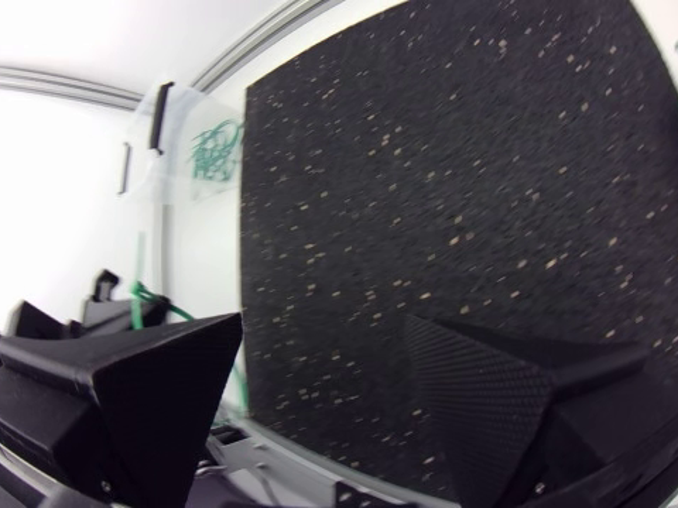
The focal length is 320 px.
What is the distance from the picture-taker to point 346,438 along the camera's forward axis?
1.160 feet

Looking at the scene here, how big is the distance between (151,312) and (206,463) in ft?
1.13

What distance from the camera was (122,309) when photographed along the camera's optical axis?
169 millimetres

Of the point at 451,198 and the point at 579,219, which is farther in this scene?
the point at 451,198

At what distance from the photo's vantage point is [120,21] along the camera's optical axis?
1.253 ft

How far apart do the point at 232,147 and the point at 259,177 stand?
0.348 ft

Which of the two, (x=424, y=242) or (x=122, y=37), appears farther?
(x=122, y=37)

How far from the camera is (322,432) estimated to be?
0.38 meters

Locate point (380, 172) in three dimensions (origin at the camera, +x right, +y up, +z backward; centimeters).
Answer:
(4.4, 8.6, -33.1)

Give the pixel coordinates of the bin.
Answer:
(182, 191)

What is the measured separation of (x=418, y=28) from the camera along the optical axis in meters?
0.29

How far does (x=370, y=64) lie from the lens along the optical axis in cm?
33.8

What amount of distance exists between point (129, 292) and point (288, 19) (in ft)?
2.33

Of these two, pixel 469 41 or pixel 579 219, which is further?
pixel 469 41

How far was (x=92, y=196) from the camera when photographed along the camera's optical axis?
1.980 ft

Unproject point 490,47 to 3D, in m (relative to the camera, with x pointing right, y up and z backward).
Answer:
(0.153, 0.202, -0.243)

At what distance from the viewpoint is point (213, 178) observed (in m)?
0.51

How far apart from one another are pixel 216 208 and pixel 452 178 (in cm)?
45.2
